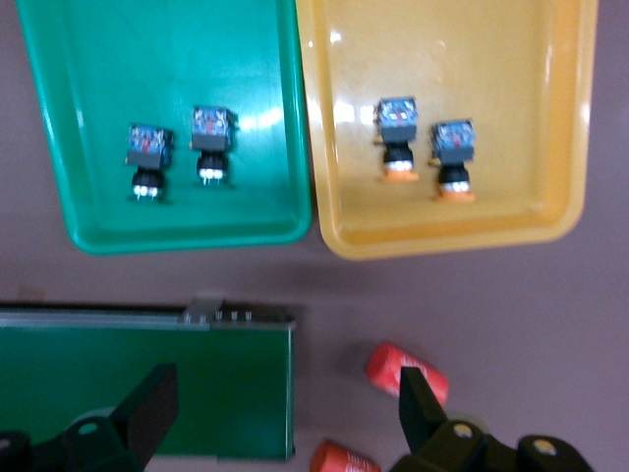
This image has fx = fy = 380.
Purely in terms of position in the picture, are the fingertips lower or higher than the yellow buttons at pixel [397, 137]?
lower
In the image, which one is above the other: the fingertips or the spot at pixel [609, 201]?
the spot at pixel [609, 201]
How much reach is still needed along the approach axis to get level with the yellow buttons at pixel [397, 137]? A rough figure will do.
21 cm
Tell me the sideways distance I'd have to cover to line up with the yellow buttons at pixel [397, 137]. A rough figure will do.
right 9 cm
